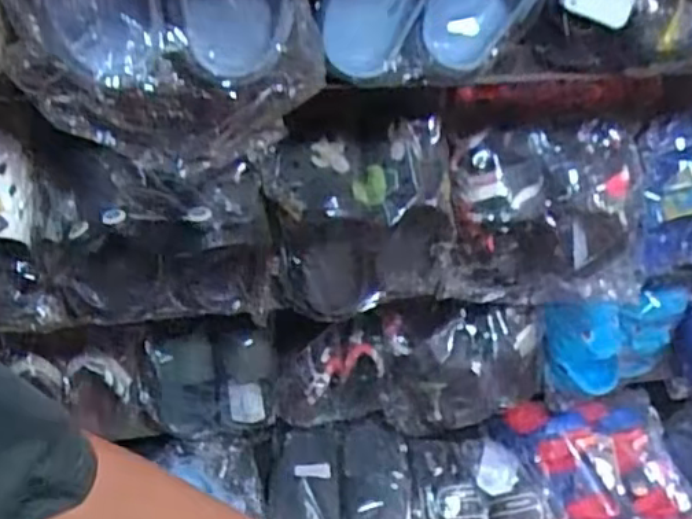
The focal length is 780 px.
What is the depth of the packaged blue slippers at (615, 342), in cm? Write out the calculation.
Edge pixels: (540, 325), (689, 303)
True size ≈ 18.3 cm
Apparent size = √((689 - 540)² + (325 - 303)²) = 151 px
Distance = focal length × true size / apparent size = 780 × 18.3 / 151 = 94.5 cm
